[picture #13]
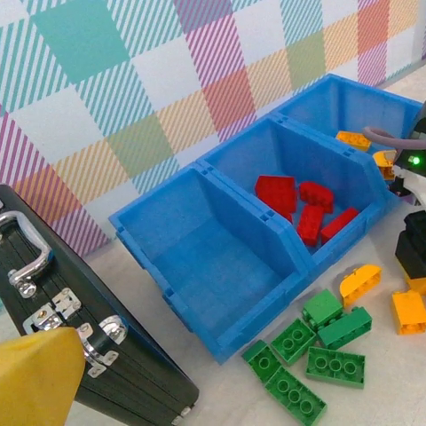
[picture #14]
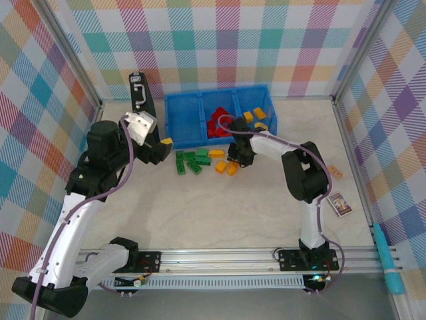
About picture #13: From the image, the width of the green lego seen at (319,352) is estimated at 3 cm.
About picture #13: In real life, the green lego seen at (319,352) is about 6 cm long.
